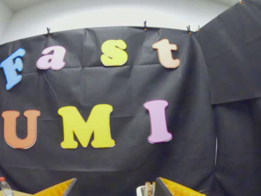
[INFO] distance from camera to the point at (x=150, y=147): 782mm.
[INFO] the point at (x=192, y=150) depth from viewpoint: 795mm.
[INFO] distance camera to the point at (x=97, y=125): 781mm.
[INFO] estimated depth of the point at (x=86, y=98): 798mm.
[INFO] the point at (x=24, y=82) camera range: 782mm.
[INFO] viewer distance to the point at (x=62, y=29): 905mm.
